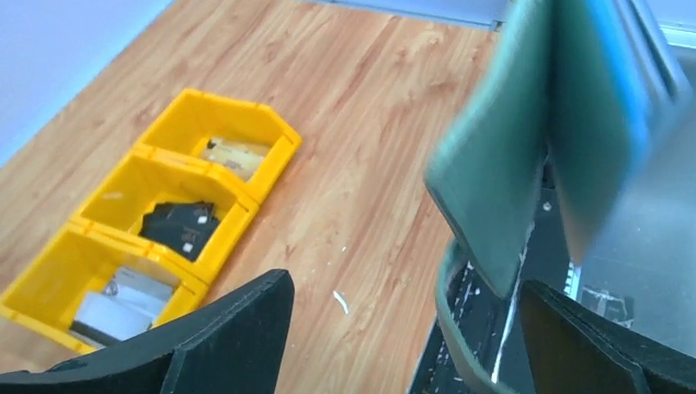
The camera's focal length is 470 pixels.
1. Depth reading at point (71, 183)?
approximately 29.1 inches
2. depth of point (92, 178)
approximately 29.1 inches
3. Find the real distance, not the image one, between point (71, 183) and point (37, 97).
approximately 7.5 inches
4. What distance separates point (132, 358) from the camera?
approximately 3.3 inches
